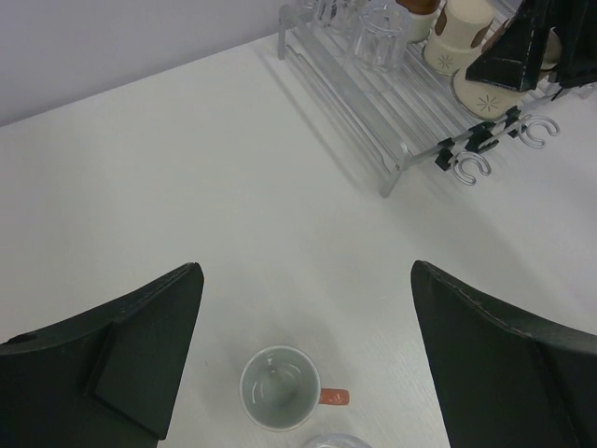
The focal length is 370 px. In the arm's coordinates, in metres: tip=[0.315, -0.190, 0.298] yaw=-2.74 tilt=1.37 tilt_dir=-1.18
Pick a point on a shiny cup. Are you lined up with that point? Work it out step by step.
Shiny cup: at (283, 392)
Going straight down, the gripper lands at: (294, 351)
Offset right in the picture ≈ -0.009 m
Offset up in the picture ≈ -0.027 m
Picture right, in the arm's axes = (cos(yaw), sin(yaw)) = (cos(-2.74), sin(-2.74)) = (-0.920, -0.391)
Picture up, in the arm's axes = (-sin(yaw), cos(yaw)) = (0.391, -0.920)
Move = offset right × picture right + offset up × picture up = -0.009 × (-0.920, -0.391) + (-0.027) × (0.391, -0.920) = (-0.002, 0.028) m
Goal = tip + move = (0.315, -0.190) + (-0.002, 0.028) = (0.313, -0.162) m
Distance to move = √((-0.002)² + 0.028²) = 0.028 m
Lined up (within 0.02 m)? 0.028 ≥ 0.02, so no
